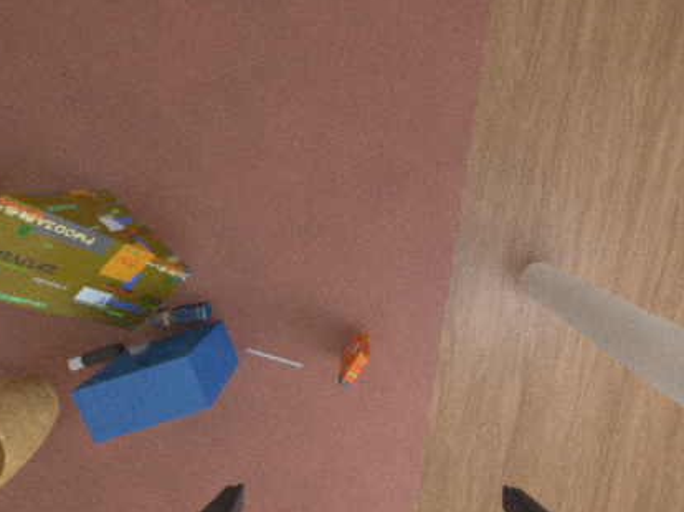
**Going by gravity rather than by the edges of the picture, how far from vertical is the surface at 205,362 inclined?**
0°.

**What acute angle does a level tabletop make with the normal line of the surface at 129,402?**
90°.

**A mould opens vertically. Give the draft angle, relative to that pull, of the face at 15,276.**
39°.

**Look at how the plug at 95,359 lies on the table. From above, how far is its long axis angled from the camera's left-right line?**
18°.

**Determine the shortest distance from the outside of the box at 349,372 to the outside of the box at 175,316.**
14.3 cm.

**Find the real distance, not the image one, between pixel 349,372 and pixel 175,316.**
18.3 cm.

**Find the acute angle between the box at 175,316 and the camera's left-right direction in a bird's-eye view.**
9°.

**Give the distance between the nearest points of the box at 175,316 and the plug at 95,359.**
5.1 cm.

